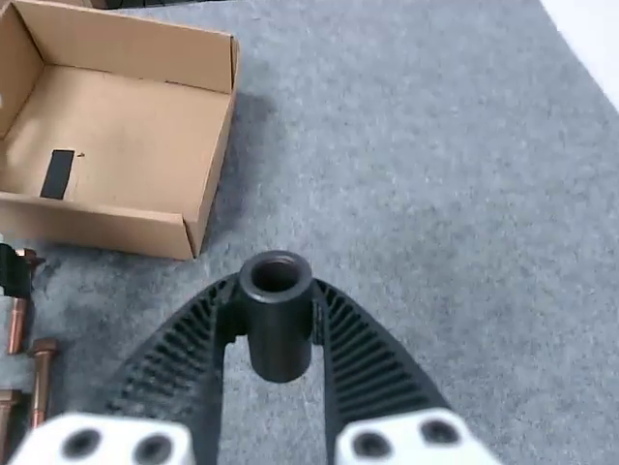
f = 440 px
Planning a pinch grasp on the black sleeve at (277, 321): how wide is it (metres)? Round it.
0.02 metres.
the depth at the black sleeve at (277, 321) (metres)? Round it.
0.12 metres.
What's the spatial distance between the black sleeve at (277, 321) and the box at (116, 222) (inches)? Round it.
9 inches.
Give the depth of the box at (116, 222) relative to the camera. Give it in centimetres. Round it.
30 centimetres.
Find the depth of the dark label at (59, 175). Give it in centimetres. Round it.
37 centimetres.
